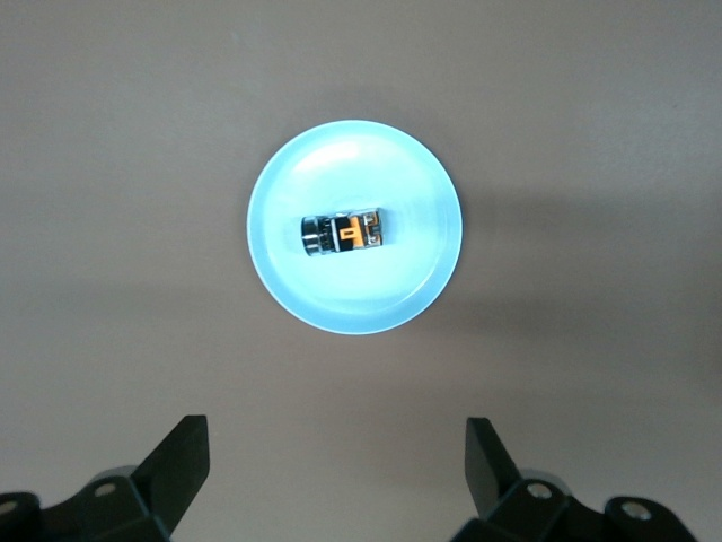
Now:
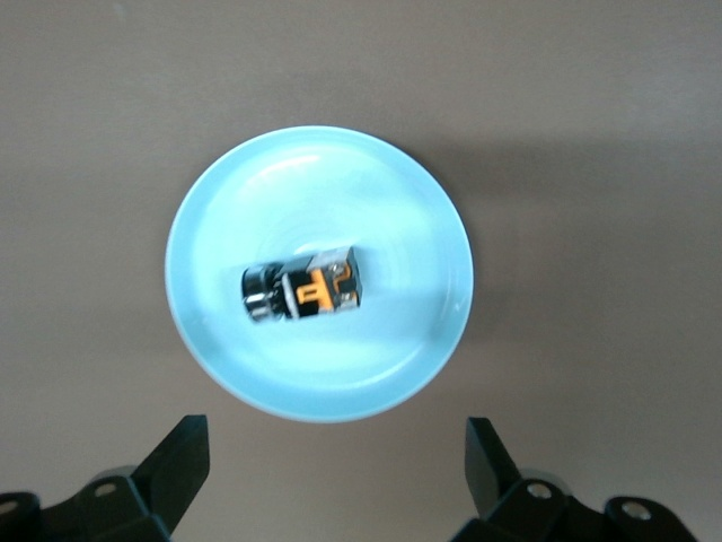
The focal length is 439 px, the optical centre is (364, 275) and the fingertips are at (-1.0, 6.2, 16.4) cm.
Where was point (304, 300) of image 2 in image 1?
[344, 237]
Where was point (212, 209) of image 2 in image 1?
[282, 176]
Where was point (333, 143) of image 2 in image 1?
[371, 134]
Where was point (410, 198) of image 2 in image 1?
[421, 175]
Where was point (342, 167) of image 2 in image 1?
[376, 151]
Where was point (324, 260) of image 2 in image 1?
[359, 212]
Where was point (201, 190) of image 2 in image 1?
[278, 159]
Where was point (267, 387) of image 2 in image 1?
[312, 308]
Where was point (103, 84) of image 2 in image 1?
[216, 84]
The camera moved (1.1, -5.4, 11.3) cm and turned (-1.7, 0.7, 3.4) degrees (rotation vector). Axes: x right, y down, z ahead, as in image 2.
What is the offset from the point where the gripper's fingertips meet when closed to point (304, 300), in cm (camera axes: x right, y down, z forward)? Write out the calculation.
Same point in image 1: (344, 237)
Lens distortion: small
Corrected for the turn = (344, 237) rotated by (1.7, -0.7, -3.4) degrees = (336, 225)
Parallax in y = 225 - 300 = -75 px
Pixels from centre = 225 - 275 = -50 px
Depth = (focal length × move down - pixels from centre × move ahead) / parallax = (439 × (-5.4) - (-50) × 11.3) / (-75) = (-2370.6 - (-565)) / (-75) = -1805.6 / (-75) = 24.1 cm
Right of the camera = (x - centre x) × depth / focal length = (304 - 364) × 24.1 / 439 = -3.3 cm
Down from the camera = (y - centre y) × depth / focal length = (300 - 275) × 24.1 / 439 = 1.4 cm
Offset = (right, down, depth) - fingertips = (-3.3, 1.4, 24.1) - (-1.0, 6.2, 16.4) = (-2.3, -4.8, 7.7) cm
Would the fingertips close on that exact spot? no
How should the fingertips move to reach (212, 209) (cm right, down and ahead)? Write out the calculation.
Same point in image 1: (282, 176)
Lens distortion: small
Corrected for the turn = (282, 176) rotated by (1.7, -0.7, -3.4) degrees = (270, 167)
Parallax in x = 270 - 212 = 58 px
Pixels from centre = 270 - 364 = -94 px
Depth = (focal length × move right - pixels from centre × move ahead) / parallax = (439 × 1.1 - (-94) × 11.3) / 58 = (482.9 - (-1062.2)) / 58 = 1545.1 / 58 = 26.6 cm
Right of the camera = (x - centre x) × depth / focal length = (212 - 364) × 26.6 / 439 = -9.2 cm
Down from the camera = (y - centre y) × depth / focal length = (209 - 275) × 26.6 / 439 = -4.0 cm
Offset = (right, down, depth) - fingertips = (-9.2, -4.0, 26.6) - (-1.0, 6.2, 16.4) = (-8.2, -10.2, 10.2) cm
Would the fingertips close on that exact spot? no
